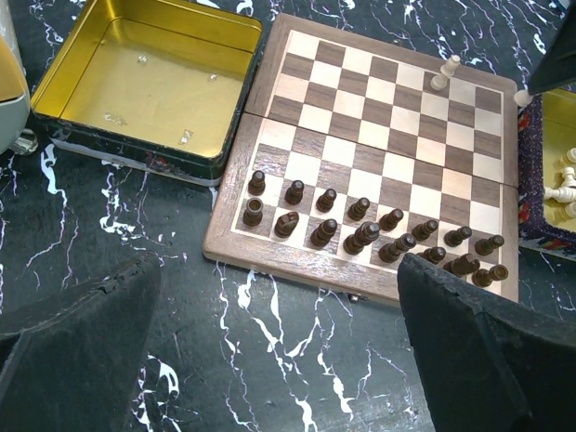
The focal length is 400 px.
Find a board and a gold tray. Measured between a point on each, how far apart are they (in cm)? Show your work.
Board: at (350, 129), depth ≈ 40.3 cm
Gold tray: at (148, 72), depth ≈ 42.0 cm
Gap across the image ≈ 21.9 cm
Depth gap = 42.0 - 40.3 = 1.7 cm
Total distance = √(gap across the image² + depth gap²) = √(21.9² + 1.7²) = 22.0 cm
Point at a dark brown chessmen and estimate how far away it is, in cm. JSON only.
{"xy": [484, 276], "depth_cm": 35.6}
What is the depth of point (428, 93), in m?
0.436
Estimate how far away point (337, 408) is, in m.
0.333
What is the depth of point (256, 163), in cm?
37.5
